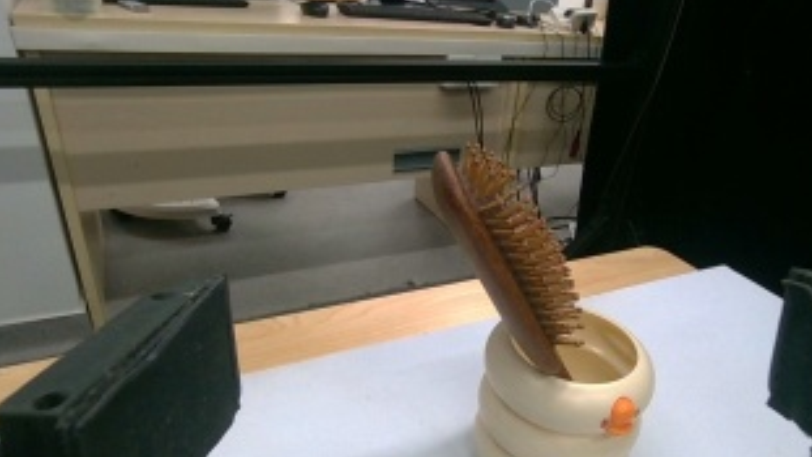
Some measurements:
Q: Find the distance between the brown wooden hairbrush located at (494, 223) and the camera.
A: 26.2 centimetres
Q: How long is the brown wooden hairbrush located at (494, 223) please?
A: 10.7 centimetres
